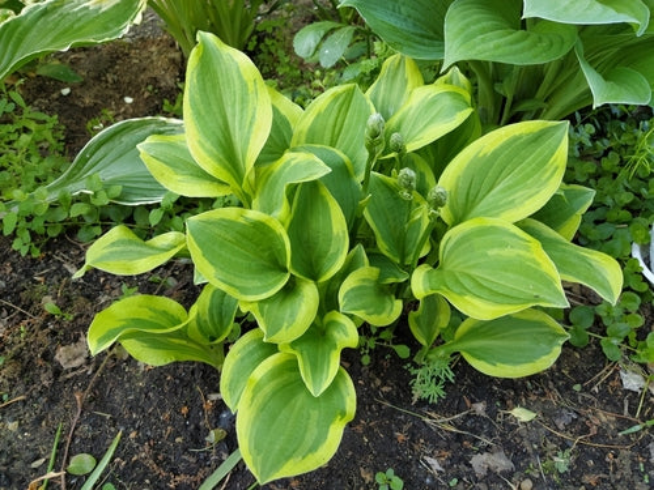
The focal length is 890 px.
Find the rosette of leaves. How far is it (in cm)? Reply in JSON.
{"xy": [348, 245], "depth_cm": 73.3}
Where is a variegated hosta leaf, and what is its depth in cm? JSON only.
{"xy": [225, 111], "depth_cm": 77.3}
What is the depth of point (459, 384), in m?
0.842
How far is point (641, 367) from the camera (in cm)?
85.7
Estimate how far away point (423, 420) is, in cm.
82.1
